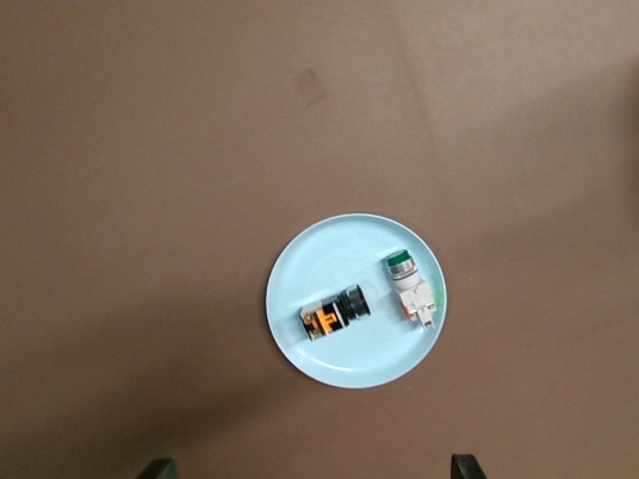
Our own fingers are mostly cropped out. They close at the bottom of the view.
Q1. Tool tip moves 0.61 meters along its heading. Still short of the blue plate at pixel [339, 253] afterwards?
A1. Nope.

